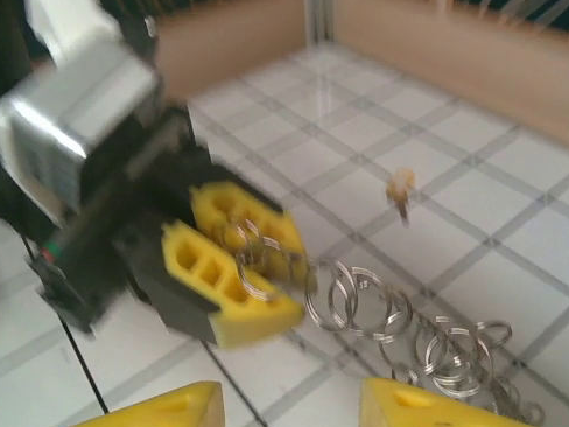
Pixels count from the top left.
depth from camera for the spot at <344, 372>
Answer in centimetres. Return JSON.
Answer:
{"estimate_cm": 39.2}
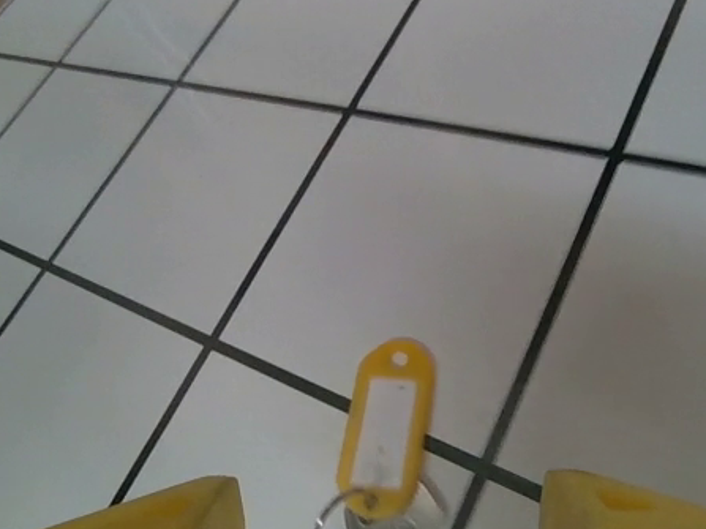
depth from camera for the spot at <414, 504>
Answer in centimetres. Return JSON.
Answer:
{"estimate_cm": 15.7}
